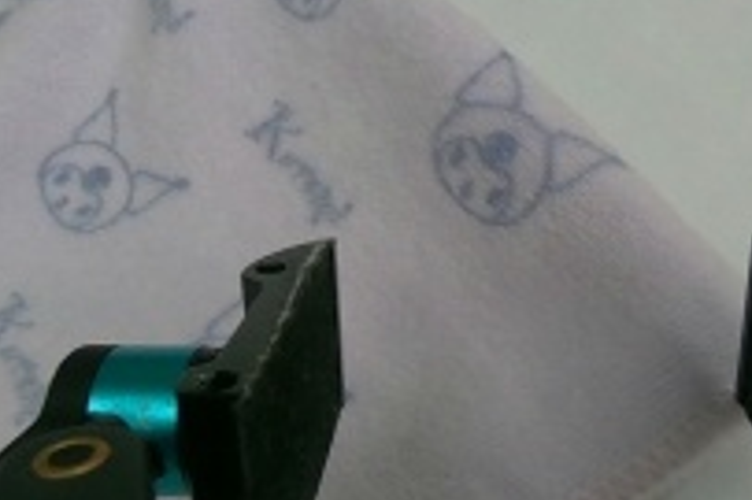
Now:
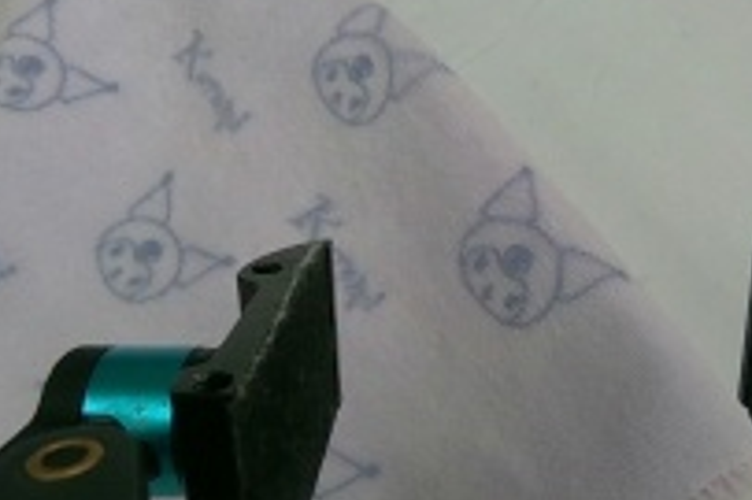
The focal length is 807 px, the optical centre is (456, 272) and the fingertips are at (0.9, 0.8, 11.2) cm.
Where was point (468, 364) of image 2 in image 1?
[448, 272]
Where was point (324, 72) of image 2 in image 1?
out of view
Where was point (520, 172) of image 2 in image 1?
[499, 55]
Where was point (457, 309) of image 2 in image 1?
[433, 211]
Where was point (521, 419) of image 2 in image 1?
[511, 328]
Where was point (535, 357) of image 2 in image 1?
[524, 257]
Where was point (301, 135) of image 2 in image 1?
[254, 37]
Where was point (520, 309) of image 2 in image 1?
[505, 204]
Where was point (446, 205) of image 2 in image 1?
[416, 95]
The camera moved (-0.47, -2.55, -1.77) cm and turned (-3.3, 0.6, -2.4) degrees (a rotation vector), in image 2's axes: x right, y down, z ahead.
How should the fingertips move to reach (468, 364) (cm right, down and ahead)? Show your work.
Same point in image 1: (448, 272)
Lens distortion: small
Corrected for the turn = (448, 272) rotated by (3.3, -0.6, 2.4) degrees = (441, 225)
Parallax in y = 225 − 364 = -139 px
Pixels from centre = 225 − 272 = -47 px
Depth = (focal length × move down − pixels from centre × move ahead) / parallax = (807 × (-2.55) − (-47) × (-1.77)) / (-139) = (-2057.85 − 83.19) / (-139) = -2141.04 / (-139) = 15.4 cm
Right of the camera = (x − centre x) × depth / focal length = (468 − 456) × 15.4 / 807 = 0.2 cm
Down from the camera = (y − centre y) × depth / focal length = (364 − 272) × 15.4 / 807 = 1.8 cm
From the fingertips = (right, down, depth) − fingertips = (0.2, 1.8, 15.4) − (0.9, 0.8, 11.2) = (-0.7, 1.0, 4.2) cm
Between the fingers? no
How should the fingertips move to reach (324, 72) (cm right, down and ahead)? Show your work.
Same point in image 1: out of view, so can't triangulate
Estimated depth ≈ 18.3 cm
Right of the camera = (x − centre x) × depth / focal length = (324 − 456) × 18.3 / 807 = -3.0 cm
Down from the camera = (y − centre y) × depth / focal length = (72 − 272) × 18.3 / 807 = -4.5 cm
From the fingertips = (right, down, depth) − fingertips = (-3.0, -4.5, 18.3) − (0.9, 0.8, 11.2) = (-3.9, -5.3, 7.1) cm
Between the fingers? no
